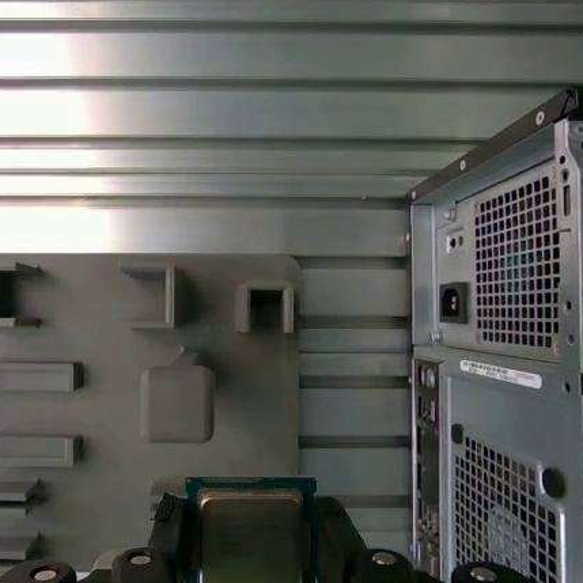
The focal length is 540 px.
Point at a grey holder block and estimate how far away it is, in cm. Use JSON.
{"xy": [264, 303], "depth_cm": 34.2}
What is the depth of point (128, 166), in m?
0.360
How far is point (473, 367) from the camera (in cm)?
26.3
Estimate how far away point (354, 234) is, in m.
0.358
